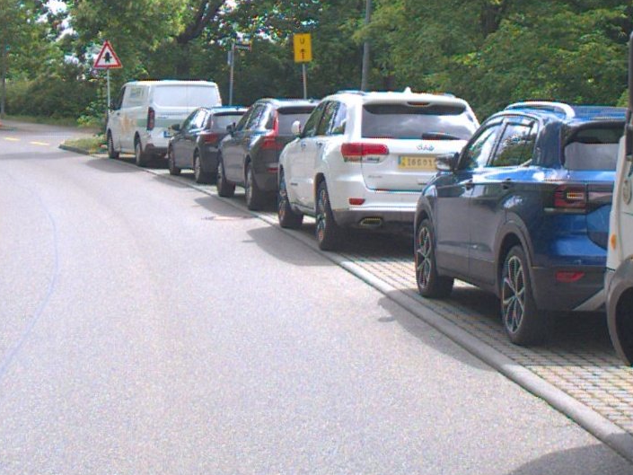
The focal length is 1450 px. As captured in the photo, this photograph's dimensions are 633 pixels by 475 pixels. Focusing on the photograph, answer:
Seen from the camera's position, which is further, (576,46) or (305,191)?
(576,46)

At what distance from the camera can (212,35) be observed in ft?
205

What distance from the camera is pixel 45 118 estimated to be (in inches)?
2379

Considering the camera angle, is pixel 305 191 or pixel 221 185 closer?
pixel 305 191

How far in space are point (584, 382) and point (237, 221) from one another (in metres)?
12.9

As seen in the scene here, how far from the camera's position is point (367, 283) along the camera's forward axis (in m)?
13.8

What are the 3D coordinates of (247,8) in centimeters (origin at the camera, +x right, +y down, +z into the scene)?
(-287, -913, 6015)

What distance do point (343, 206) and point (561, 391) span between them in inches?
307

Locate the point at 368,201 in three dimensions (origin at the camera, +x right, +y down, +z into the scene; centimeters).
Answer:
(56, -37, 1556)

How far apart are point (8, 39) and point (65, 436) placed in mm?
53343

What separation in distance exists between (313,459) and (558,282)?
10.2 ft

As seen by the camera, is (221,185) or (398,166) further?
(221,185)

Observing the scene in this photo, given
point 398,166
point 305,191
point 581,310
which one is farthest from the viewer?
point 305,191

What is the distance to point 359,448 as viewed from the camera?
699cm

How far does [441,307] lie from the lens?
460 inches

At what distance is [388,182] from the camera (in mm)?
15589

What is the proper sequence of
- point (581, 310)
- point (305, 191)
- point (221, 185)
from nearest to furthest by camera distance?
point (581, 310) → point (305, 191) → point (221, 185)

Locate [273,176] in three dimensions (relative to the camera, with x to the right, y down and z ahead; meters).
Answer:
(-0.64, -0.88, 21.72)

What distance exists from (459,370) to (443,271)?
3.11 m

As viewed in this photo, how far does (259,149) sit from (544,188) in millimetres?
12748

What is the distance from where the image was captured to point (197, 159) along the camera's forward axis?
28.8 m

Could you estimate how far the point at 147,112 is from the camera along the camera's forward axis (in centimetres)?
3341

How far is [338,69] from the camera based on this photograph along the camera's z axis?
67.7 m
